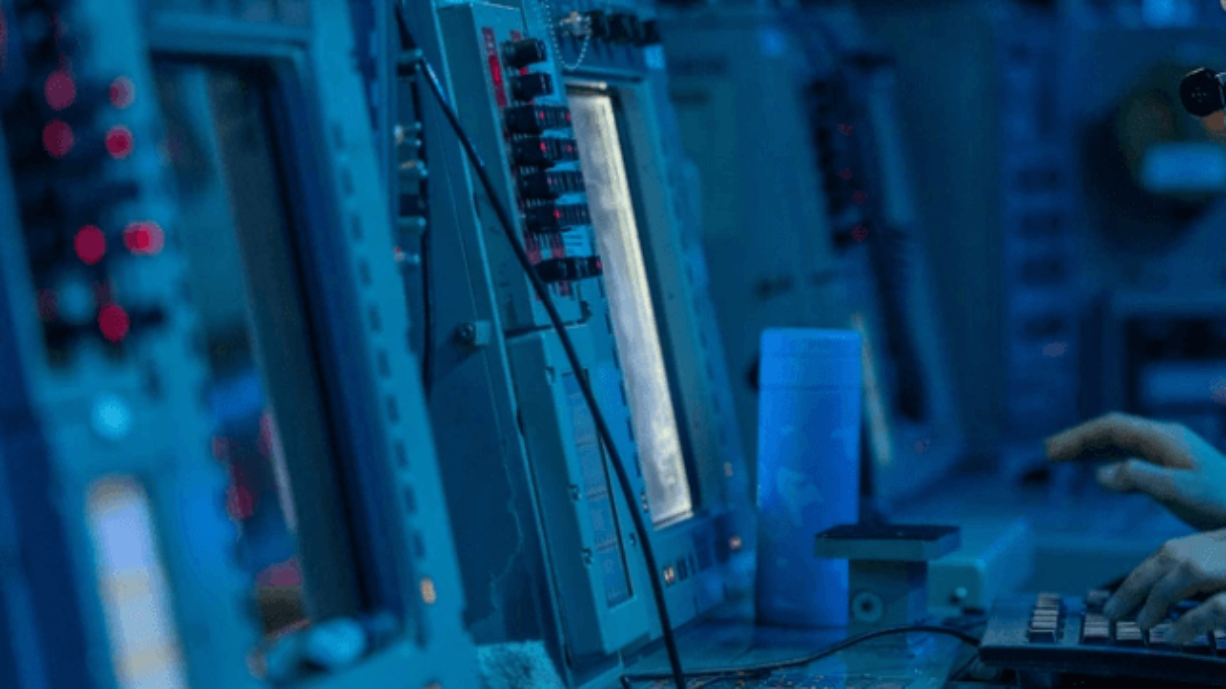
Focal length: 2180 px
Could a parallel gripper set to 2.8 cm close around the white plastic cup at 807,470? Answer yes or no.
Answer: no
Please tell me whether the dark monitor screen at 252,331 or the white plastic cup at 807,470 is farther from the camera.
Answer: white plastic cup
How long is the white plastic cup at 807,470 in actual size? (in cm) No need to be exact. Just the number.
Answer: 20
